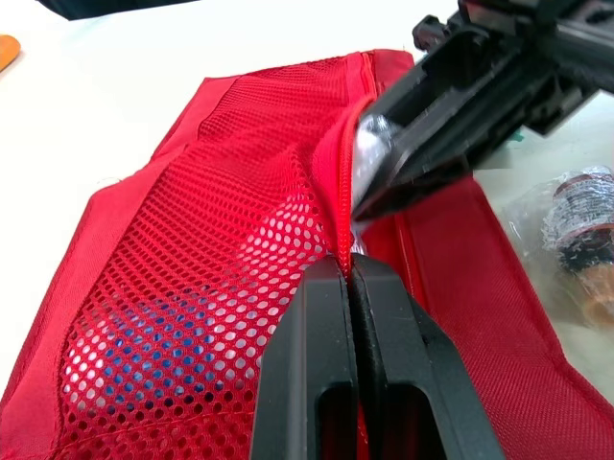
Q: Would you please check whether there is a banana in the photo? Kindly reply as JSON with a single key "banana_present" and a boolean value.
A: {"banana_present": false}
Q: How far does the camera sit from the pouch located at (x=193, y=241)? Answer in m.
A: 0.140 meters.
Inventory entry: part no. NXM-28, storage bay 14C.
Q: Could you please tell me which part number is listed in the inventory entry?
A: The part number listed is NXM-28.
Q: In terms of distance from the camera, does the spot at (x=200, y=247) exceed the spot at (x=176, y=203)?
A: No.
Q: Give me the depth of the spot at (x=369, y=54). Answer in m.
A: 0.239 meters.
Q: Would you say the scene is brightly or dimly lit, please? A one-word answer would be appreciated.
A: Brightly
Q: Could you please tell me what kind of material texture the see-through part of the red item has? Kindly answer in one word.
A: Mesh
